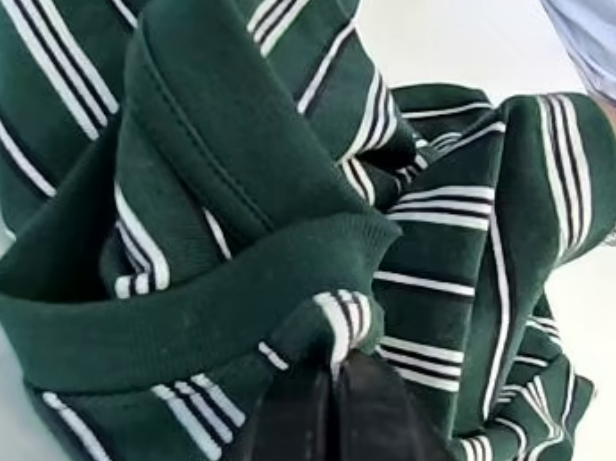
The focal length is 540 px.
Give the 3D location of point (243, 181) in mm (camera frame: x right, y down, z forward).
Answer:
(-12, -9, 108)

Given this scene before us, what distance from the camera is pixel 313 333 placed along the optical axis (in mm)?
93

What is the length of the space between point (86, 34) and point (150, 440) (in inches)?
4.04

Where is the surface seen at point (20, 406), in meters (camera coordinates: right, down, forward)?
(-0.065, 0.040, 0.126)

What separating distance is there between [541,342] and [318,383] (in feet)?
0.488

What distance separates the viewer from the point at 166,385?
0.339 feet

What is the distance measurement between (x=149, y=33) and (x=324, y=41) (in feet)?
0.224

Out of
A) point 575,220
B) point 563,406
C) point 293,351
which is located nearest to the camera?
point 293,351

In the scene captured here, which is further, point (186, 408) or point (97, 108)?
point (97, 108)

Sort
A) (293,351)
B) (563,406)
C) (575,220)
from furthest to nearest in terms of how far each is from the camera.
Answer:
(563,406), (575,220), (293,351)

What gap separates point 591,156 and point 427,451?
0.109m

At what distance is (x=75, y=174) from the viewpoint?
0.124 metres

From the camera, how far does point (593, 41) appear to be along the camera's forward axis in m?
0.772

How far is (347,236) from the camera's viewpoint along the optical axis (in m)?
0.101

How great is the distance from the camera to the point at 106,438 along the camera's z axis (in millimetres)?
107

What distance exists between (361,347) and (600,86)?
0.824 m

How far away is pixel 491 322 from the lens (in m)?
0.139

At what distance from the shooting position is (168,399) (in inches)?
4.07

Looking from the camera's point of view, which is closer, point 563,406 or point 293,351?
point 293,351

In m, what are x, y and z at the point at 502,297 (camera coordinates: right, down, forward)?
(0.051, 0.018, 0.139)

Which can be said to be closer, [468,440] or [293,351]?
[293,351]

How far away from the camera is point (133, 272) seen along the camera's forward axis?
11.0 cm

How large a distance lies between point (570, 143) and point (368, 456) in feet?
0.361
